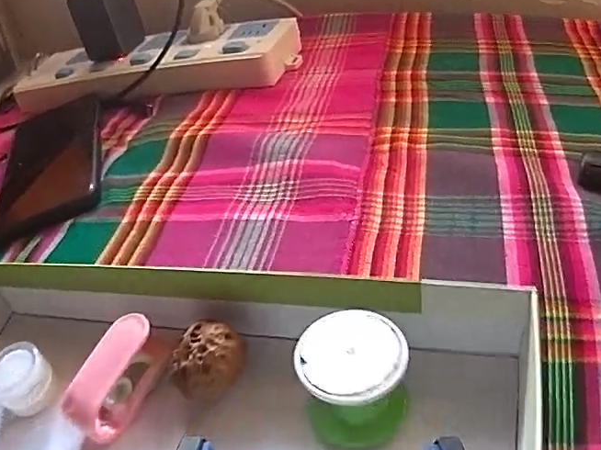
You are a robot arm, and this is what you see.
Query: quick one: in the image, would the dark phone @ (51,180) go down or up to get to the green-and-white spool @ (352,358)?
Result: down
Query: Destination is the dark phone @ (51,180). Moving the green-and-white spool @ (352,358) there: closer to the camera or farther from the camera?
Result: farther
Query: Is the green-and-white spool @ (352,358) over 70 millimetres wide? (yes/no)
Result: no
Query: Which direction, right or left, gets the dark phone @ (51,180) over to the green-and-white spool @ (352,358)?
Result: right
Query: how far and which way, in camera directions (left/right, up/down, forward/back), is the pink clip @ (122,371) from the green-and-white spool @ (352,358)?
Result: 79 millimetres left / 7 millimetres down / 25 millimetres forward
